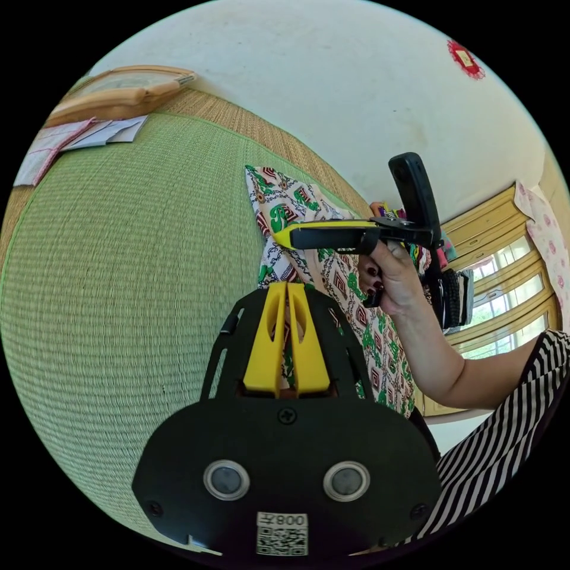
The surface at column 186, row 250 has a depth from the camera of 18.6 cm.
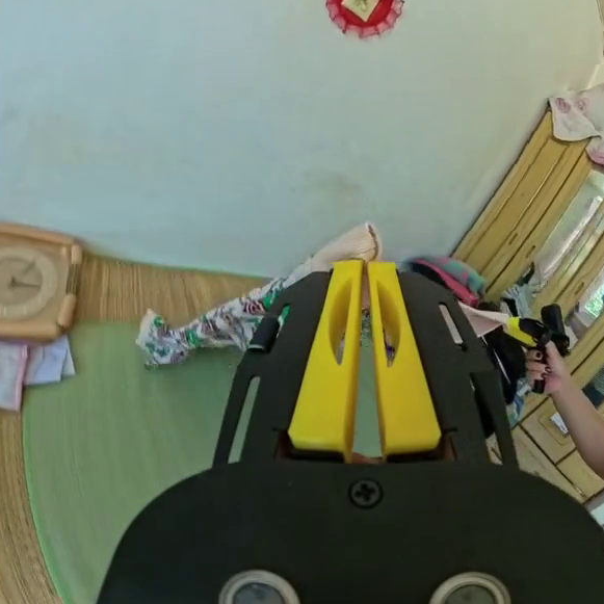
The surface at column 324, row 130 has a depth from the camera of 108.3 cm.
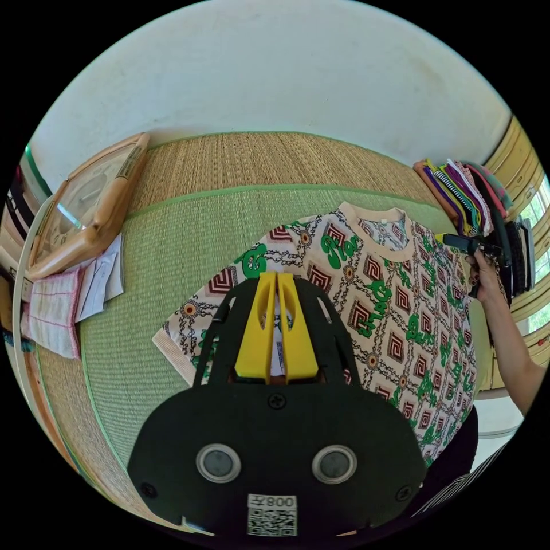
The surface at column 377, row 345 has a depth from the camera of 26.5 cm.
